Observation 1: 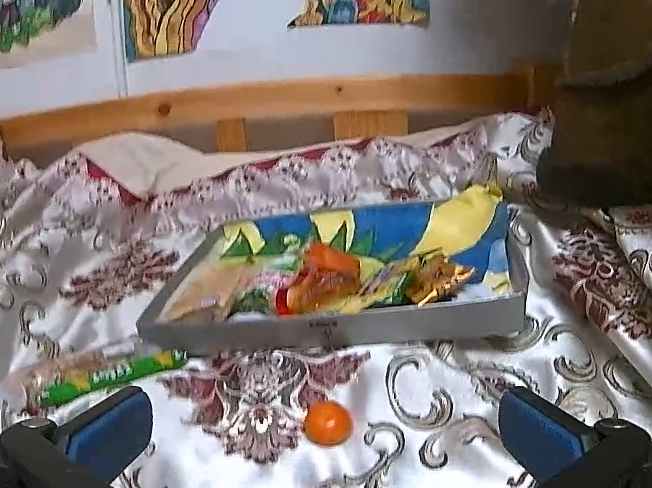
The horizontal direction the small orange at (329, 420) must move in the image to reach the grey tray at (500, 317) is right.
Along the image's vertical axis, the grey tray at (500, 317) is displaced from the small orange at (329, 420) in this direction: up.
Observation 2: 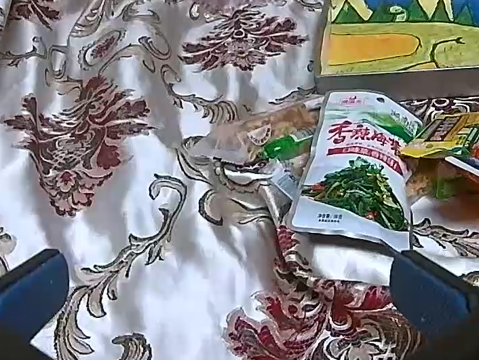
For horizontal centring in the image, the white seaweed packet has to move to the left.
